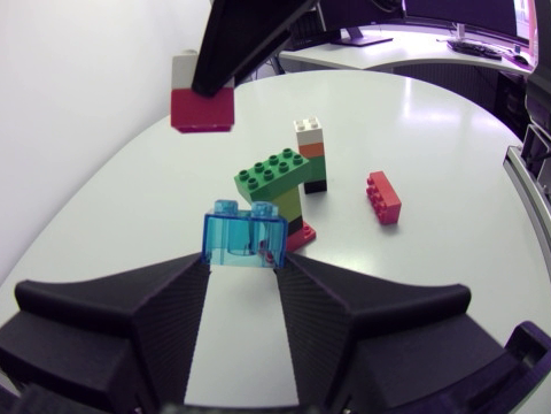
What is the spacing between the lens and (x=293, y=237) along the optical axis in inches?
10.82

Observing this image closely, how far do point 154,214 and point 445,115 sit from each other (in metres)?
0.607

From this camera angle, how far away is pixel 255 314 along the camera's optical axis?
0.240 meters

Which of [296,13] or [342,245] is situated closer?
[296,13]

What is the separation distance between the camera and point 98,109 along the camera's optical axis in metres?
0.532

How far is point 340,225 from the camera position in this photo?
305mm

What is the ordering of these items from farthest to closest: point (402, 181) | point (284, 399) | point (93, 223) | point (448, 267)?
point (93, 223), point (402, 181), point (448, 267), point (284, 399)

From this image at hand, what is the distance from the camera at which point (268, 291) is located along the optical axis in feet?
0.845

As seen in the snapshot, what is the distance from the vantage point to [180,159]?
1.603ft

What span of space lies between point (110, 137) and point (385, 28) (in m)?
1.798

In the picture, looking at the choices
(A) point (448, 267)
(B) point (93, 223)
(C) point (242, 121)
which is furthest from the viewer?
(C) point (242, 121)

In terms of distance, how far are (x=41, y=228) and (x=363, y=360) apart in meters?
0.649

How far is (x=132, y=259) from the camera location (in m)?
0.313

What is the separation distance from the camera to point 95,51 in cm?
47.5

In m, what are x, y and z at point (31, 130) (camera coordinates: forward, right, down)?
(0.357, -0.520, -0.156)

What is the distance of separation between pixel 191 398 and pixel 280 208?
19.7 cm

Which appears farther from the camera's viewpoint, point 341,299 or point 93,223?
point 93,223

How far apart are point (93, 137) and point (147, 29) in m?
0.413

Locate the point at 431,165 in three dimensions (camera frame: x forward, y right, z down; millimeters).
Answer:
(353, 246, -59)

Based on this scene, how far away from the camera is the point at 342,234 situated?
0.296 metres

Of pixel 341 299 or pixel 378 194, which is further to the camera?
pixel 378 194

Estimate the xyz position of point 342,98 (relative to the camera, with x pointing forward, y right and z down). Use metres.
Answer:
(0.577, 0.168, -0.256)

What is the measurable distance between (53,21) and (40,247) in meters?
0.532
